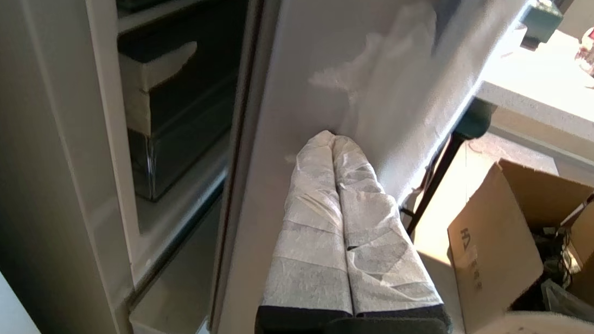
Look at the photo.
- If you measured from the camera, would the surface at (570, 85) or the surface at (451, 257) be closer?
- the surface at (570, 85)
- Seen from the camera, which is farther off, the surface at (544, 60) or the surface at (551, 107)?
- the surface at (544, 60)
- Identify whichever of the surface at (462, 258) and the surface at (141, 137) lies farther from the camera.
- the surface at (462, 258)
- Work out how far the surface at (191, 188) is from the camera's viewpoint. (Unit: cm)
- 36.0 centimetres
